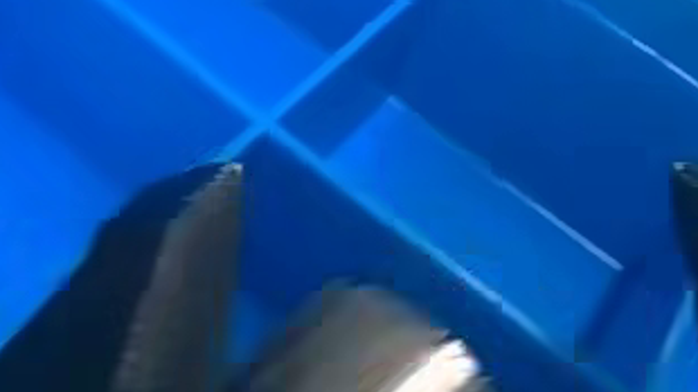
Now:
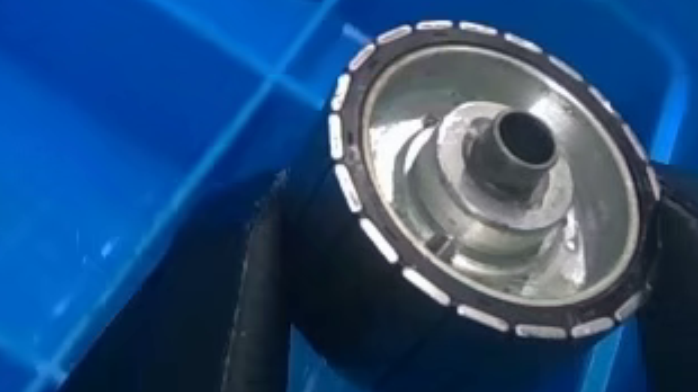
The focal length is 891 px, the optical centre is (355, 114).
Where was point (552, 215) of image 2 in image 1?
out of view
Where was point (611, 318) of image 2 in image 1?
on the gripper
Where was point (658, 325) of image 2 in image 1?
on the gripper
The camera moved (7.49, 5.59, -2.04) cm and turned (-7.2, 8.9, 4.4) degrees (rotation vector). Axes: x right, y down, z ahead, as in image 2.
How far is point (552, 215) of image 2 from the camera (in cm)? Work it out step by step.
Same point in image 1: out of view, so can't triangulate
Estimated depth ≈ 8.8 cm
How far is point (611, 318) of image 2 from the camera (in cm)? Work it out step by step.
Same point in image 1: it moves with the camera, so can't triangulate
Estimated depth ≈ 8.5 cm
